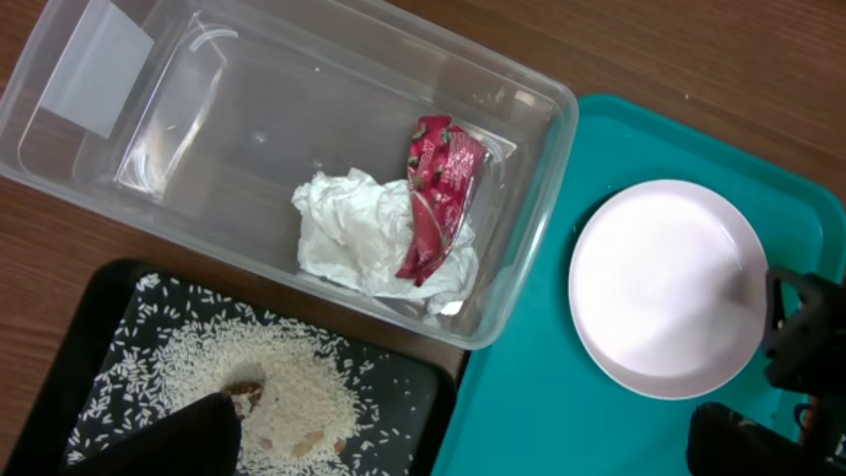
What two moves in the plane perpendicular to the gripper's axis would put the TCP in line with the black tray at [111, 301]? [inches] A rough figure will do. Move 11 in left and 5 in down.
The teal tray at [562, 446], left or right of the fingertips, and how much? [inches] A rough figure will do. Should be 3 in right.
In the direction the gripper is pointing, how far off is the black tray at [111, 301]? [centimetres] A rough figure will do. About 23 cm.
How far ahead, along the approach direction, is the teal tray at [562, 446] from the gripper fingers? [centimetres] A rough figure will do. The teal tray at [562, 446] is 21 cm ahead.
